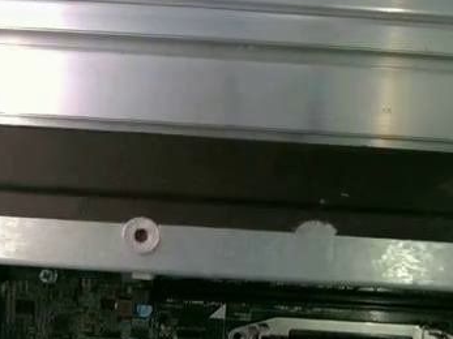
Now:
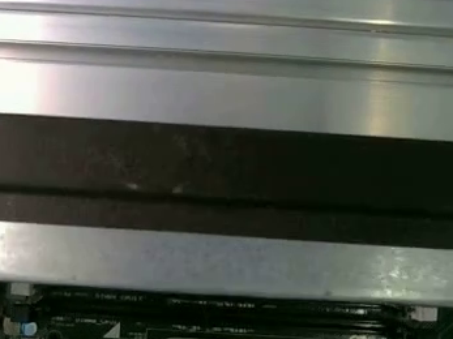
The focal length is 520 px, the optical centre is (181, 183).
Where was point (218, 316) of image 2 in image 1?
[318, 298]
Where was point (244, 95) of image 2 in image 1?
[334, 86]
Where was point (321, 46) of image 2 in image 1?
[410, 39]
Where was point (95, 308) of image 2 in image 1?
[202, 291]
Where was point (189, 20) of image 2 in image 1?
[283, 13]
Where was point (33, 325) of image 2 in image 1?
[149, 307]
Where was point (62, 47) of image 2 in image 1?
[159, 39]
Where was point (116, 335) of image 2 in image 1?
[222, 316]
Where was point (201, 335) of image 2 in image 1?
[302, 315]
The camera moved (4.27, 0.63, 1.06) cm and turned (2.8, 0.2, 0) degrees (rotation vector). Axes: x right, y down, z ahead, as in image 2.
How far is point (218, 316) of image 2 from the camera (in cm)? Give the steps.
Same point in image 1: (318, 298)
Lens distortion: small
Without the rotation = (318, 298) rotated by (-2.8, -0.2, 0) degrees = (318, 325)
Disparity in x = 318 − 218 = 100 px
Pixels from centre = 318 − 181 = 137 px
Depth = (focal length × move right − pixels from centre × move ahead) ÷ disparity = (520 × 4.27 − 137 × 1.06) ÷ 100 = (2220.4 − 145.22) ÷ 100 = 2075.18 ÷ 100 = 20.8 cm
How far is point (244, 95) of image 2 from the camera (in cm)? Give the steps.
Same point in image 1: (334, 86)
Lens distortion: small
Without the rotation = (334, 86) rotated by (-2.8, -0.2, 0) degrees = (331, 112)
Disparity in x = 331 − 244 = 87 px
Pixels from centre = 331 − 181 = 150 px
Depth = (focal length × move right − pixels from centre × move ahead) ÷ disparity = (520 × 4.27 − 150 × 1.06) ÷ 87 = (2220.4 − 159) ÷ 87 = 2061.4 ÷ 87 = 23.7 cm
